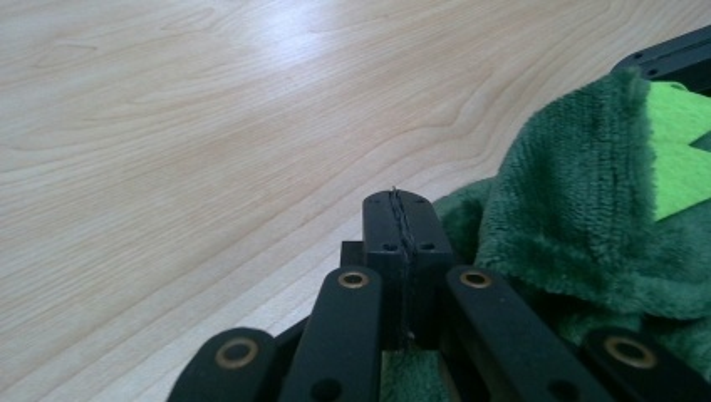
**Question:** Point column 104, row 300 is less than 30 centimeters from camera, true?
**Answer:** yes

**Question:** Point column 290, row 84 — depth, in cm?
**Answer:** 21.1

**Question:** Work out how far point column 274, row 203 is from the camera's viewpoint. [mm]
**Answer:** 172

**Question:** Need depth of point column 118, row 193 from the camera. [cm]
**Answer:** 16.5

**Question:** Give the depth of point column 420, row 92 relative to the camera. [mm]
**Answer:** 221

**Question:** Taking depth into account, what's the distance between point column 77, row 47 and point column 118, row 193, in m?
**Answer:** 0.106

